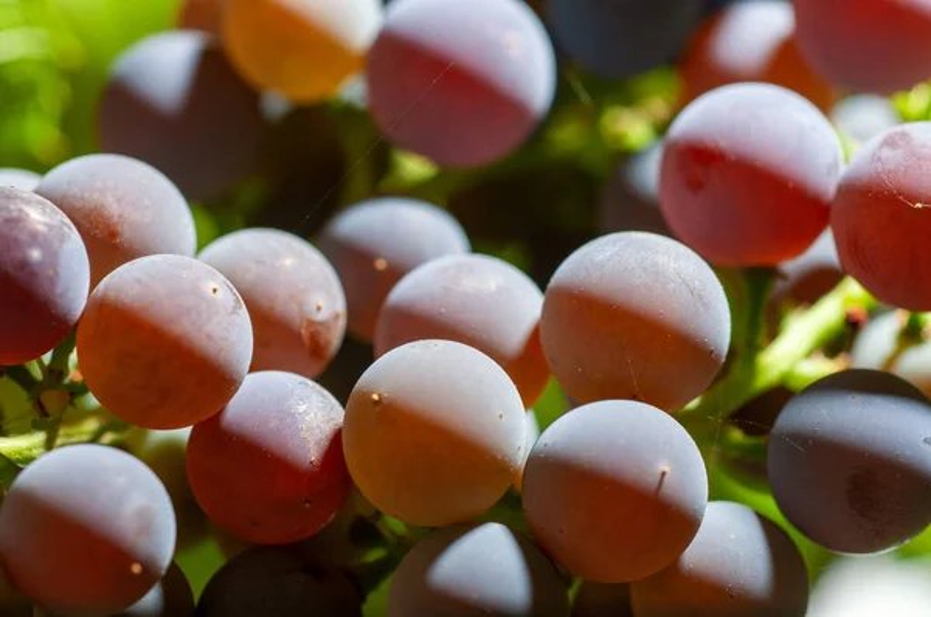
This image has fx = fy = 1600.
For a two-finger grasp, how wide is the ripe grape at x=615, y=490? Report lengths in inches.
0.6 in

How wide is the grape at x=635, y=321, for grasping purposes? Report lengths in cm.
1.6 cm

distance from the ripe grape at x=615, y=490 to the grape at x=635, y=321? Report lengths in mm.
15 mm

